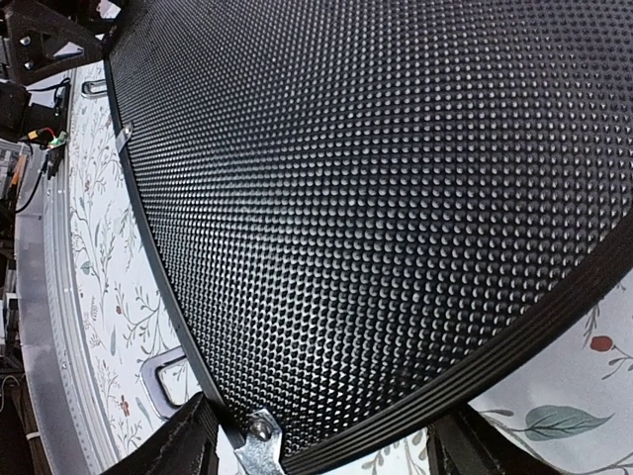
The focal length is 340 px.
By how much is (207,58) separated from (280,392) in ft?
0.353

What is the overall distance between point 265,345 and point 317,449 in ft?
0.089

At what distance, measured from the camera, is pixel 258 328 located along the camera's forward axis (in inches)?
3.03

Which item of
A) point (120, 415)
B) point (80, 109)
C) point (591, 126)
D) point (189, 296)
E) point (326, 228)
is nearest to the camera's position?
point (591, 126)

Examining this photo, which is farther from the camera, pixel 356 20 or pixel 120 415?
pixel 120 415

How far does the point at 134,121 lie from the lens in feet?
0.416

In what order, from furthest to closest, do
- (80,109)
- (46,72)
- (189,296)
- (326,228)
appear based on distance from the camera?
(80,109)
(46,72)
(189,296)
(326,228)

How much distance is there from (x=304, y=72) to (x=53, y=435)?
2.227 feet

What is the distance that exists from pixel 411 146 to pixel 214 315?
64 millimetres

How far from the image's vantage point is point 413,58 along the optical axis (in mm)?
64

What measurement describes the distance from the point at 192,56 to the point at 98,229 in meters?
0.246

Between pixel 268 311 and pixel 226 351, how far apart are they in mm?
18

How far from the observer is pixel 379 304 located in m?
0.063

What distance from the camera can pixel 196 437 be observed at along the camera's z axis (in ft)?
0.251

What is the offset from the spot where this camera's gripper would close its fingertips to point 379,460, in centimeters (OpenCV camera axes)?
(2.4, 4.2, 2.5)

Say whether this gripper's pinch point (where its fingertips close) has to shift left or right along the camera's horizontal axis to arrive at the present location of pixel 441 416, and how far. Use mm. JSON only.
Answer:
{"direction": "right", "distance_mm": 22}

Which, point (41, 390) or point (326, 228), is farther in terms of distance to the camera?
point (41, 390)

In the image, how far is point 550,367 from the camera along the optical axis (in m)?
0.090

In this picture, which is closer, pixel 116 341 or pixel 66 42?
pixel 66 42

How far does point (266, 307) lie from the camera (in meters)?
0.076

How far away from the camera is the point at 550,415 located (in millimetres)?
87

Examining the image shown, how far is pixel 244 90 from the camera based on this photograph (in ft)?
0.296

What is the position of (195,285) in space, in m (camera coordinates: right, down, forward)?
(-0.035, 0.014, 0.090)

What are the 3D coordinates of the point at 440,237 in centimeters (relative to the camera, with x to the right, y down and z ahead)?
(2.2, 0.0, 5.8)

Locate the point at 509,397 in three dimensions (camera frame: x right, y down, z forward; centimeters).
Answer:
(6.7, 5.7, 9.6)

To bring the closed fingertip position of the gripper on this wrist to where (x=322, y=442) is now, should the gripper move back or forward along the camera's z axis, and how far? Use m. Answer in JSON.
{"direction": "back", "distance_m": 0.029}

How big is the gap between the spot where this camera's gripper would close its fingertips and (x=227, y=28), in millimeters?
130
